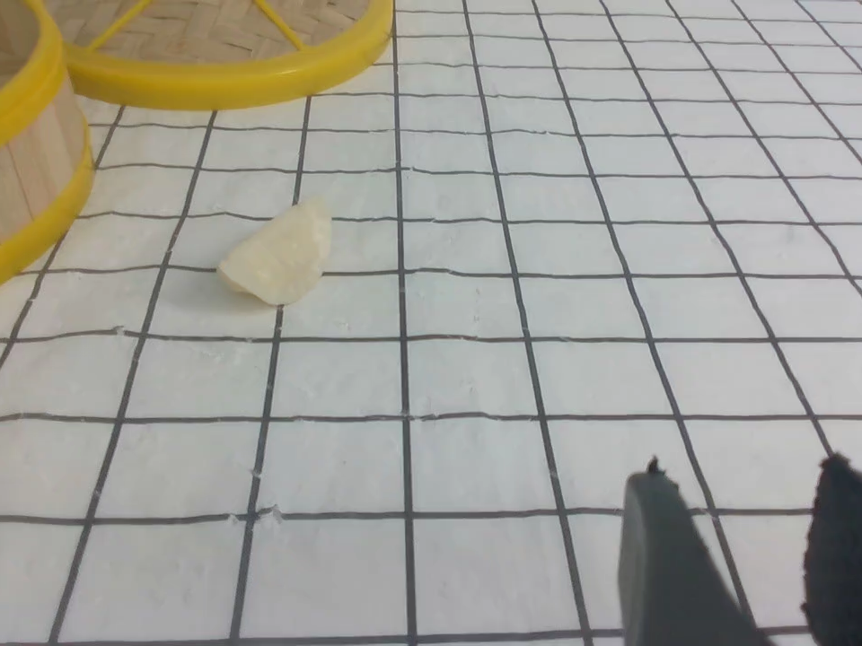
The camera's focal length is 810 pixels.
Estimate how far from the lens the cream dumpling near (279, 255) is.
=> I'd say 32cm.
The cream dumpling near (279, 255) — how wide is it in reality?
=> Roughly 3cm.
